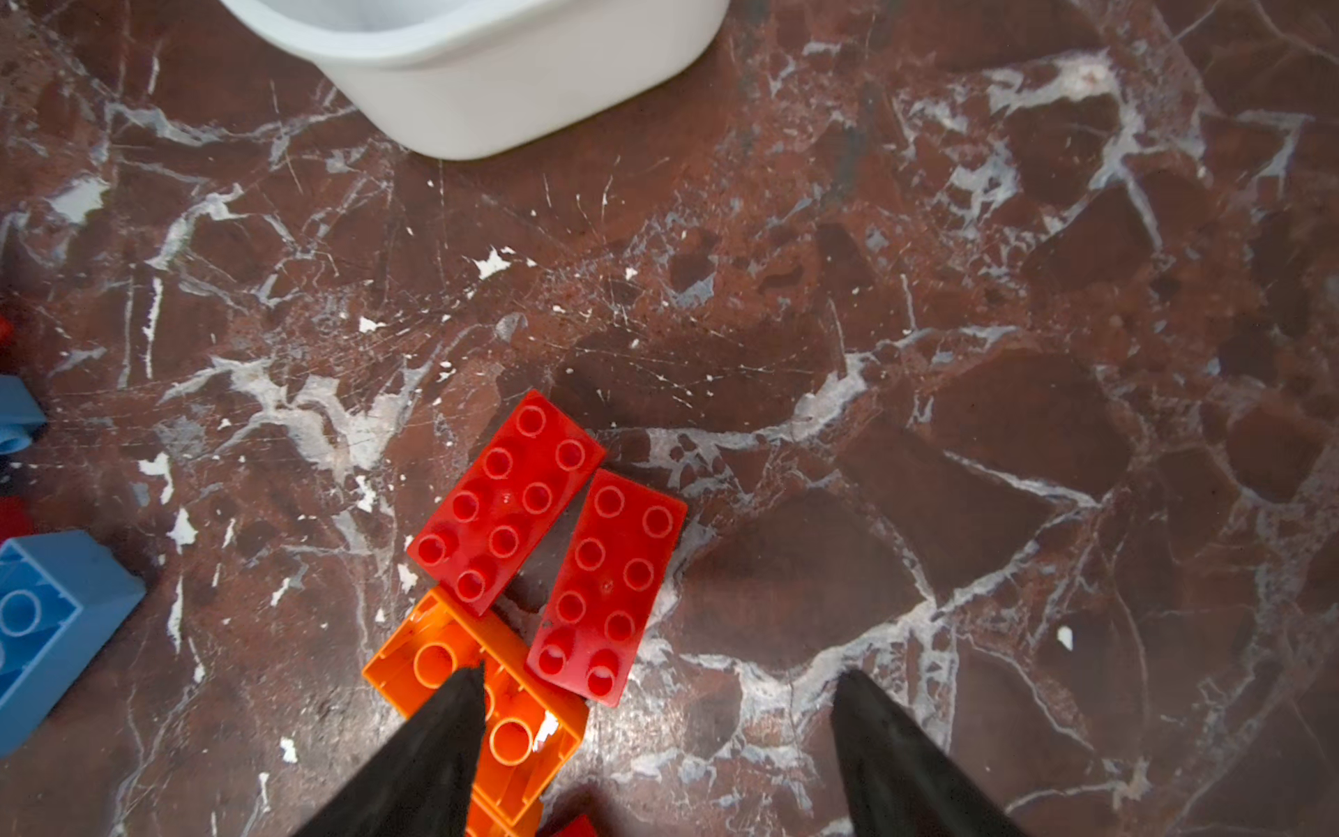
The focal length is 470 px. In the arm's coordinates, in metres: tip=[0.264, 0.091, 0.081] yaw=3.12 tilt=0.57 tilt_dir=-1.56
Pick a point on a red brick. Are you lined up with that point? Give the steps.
Red brick: pixel (607, 583)
Where the gripper would land: (650, 612)
Offset right in the picture ≈ -0.014 m
Offset up in the picture ≈ 0.009 m
Picture right, in the arm's axes = (cos(yaw), sin(yaw)) = (cos(3.12), sin(3.12)) = (-1.000, 0.022)
Picture up, in the arm's axes = (-sin(yaw), cos(yaw)) = (-0.022, -1.000)
Move = offset right × picture right + offset up × picture up = -0.014 × (-1.000, 0.022) + 0.009 × (-0.022, -1.000) = (0.014, -0.009) m
Target = tip + move = (0.264, 0.091) + (0.014, -0.009) = (0.278, 0.082) m
Distance to move = √(0.014² + (-0.009)²) = 0.017 m
Lined up (within 0.02 m)? 0.017 < 0.02, so yes
